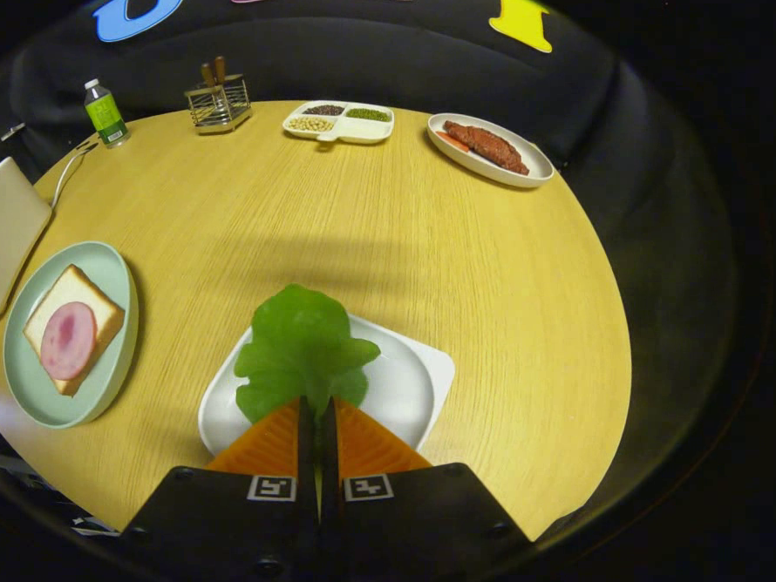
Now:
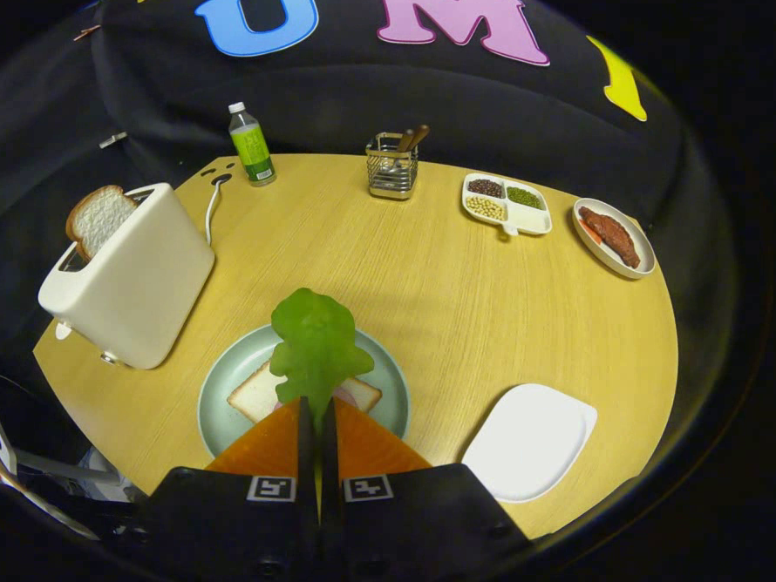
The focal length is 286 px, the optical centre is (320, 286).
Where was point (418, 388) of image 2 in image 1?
[169, 309]
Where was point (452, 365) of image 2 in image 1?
[210, 281]
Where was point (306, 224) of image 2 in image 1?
[130, 171]
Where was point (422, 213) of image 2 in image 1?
[242, 140]
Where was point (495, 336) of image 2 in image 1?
[274, 246]
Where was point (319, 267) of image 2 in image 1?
[122, 205]
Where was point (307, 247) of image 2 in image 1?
[121, 190]
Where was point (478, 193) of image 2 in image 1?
[308, 115]
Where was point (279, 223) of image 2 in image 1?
[110, 175]
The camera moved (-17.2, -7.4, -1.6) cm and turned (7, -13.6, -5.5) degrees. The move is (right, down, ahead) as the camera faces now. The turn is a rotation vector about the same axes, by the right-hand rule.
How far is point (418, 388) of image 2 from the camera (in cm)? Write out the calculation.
Match in image 1: (169, 309)
Lens distortion: too large to triangulate
Depth ≈ 25.4 cm
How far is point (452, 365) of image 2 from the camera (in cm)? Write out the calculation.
Match in image 1: (210, 281)
Lens distortion: too large to triangulate
Depth ≈ 26.2 cm
